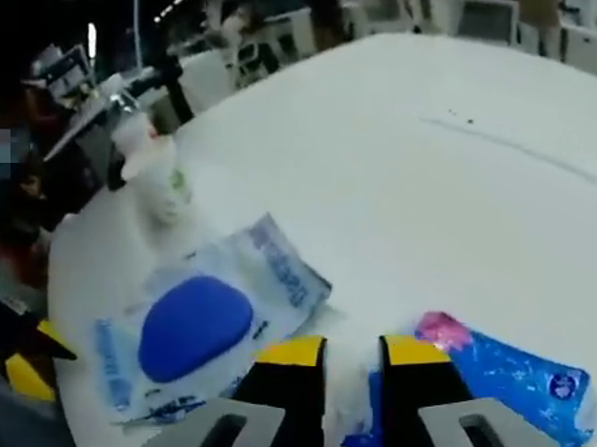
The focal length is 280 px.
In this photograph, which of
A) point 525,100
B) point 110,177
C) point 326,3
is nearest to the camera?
point 525,100

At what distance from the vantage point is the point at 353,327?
16.5 centimetres

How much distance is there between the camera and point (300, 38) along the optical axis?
10.904 feet

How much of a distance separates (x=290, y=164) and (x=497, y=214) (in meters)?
0.221

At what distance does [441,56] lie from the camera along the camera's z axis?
495 millimetres

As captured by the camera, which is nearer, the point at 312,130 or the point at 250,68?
the point at 312,130

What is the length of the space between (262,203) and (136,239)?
173 mm

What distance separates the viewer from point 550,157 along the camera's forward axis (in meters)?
0.206

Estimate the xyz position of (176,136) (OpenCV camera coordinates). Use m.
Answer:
(-0.253, -0.171, 0.504)

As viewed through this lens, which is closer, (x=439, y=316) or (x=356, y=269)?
(x=439, y=316)

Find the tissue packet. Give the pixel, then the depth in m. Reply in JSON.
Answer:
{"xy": [501, 383], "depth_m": 0.102}

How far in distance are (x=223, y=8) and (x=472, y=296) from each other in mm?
4690

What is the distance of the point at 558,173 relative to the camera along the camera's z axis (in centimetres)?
18.8

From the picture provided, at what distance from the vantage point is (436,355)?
8.1 cm

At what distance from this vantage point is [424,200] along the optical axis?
22.1cm

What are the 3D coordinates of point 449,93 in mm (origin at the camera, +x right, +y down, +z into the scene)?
(230, -207, 352)

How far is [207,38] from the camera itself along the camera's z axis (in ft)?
11.088

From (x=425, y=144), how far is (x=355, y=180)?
0.097 m
